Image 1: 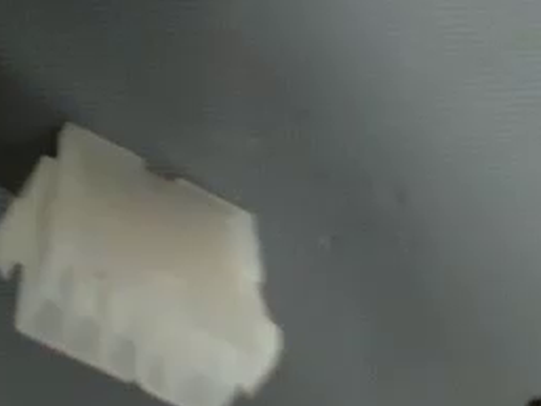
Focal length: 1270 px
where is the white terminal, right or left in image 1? left
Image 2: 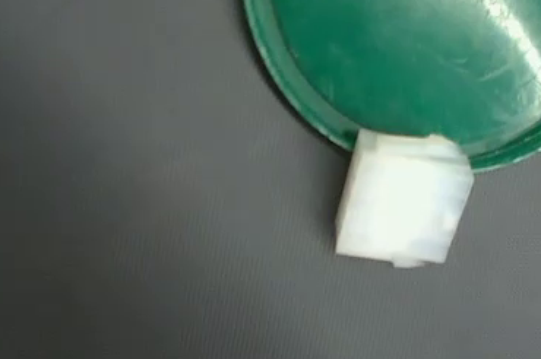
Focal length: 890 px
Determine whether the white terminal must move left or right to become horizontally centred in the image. left
